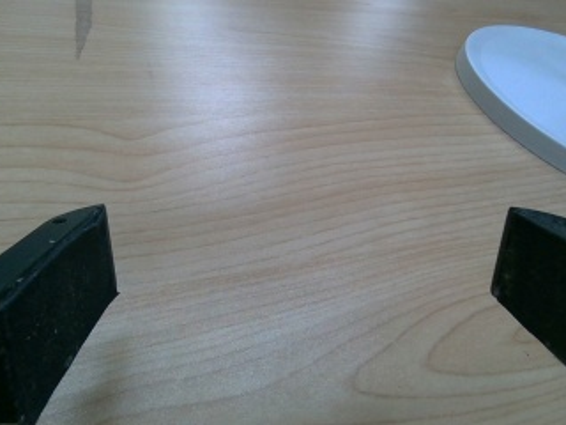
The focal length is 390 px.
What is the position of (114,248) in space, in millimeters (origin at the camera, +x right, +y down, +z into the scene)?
(-58, 12, 128)

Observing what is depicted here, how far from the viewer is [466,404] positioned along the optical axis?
0.395 ft

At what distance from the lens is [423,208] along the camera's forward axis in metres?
0.175

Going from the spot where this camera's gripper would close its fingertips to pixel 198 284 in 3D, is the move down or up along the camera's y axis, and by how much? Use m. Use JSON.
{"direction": "down", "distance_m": 0.022}

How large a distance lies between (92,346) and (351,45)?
0.247 m

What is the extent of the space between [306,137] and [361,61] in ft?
0.330

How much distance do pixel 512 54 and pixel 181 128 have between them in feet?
0.854

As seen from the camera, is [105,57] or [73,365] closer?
[73,365]

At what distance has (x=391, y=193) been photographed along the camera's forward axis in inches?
6.95

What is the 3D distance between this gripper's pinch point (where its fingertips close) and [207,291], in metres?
0.040

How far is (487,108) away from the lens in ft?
0.803

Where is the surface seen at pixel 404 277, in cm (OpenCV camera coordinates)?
(4.6, 2.4, 14.7)

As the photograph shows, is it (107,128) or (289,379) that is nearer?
(289,379)

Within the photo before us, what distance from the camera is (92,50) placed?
7.83 inches

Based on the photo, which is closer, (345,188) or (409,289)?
(409,289)

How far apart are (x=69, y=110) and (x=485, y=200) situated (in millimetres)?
197

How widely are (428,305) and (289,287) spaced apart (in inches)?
2.04

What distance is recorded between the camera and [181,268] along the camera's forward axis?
12.8cm

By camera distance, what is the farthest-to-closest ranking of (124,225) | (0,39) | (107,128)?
(0,39) → (107,128) → (124,225)

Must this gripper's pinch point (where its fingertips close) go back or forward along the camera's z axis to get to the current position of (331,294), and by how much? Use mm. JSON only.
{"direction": "forward", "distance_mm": 23}

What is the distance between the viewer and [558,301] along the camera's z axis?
7.4 centimetres

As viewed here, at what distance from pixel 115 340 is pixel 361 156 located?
13.5 cm

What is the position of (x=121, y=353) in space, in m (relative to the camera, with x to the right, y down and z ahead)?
(-0.046, 0.040, 0.107)

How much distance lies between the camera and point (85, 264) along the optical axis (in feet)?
0.247

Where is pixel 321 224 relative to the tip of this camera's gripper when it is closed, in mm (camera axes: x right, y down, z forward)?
(11, 3, 43)

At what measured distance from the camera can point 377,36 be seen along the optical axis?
289 mm

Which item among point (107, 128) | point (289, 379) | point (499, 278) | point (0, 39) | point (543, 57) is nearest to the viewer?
point (499, 278)
